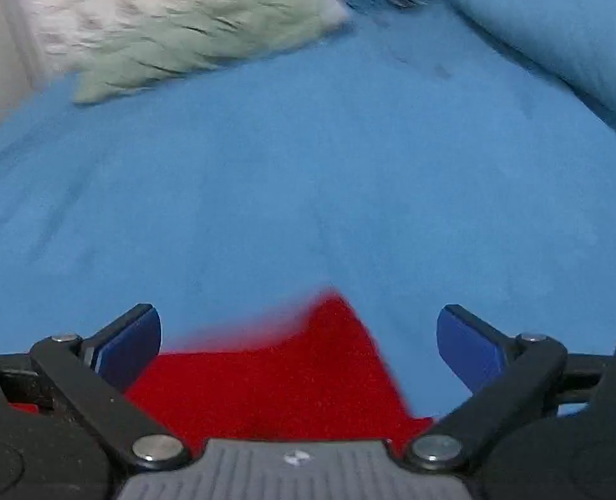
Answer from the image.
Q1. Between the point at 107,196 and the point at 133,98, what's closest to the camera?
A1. the point at 107,196

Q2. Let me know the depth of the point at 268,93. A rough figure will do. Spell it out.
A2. sixty-five centimetres

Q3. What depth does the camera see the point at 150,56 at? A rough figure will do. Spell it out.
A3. ninety-two centimetres

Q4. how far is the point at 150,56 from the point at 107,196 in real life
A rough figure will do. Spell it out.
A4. fifty-seven centimetres

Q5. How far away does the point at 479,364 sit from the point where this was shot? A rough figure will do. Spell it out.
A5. eleven centimetres

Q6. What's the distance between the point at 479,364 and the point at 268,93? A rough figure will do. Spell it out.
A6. sixty-one centimetres

